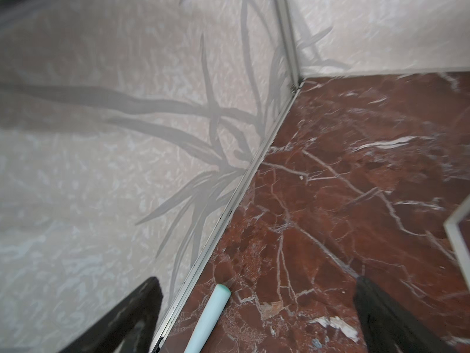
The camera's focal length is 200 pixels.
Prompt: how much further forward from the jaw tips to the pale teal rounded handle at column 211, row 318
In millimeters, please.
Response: 105

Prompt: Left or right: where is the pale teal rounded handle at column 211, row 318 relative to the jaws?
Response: left

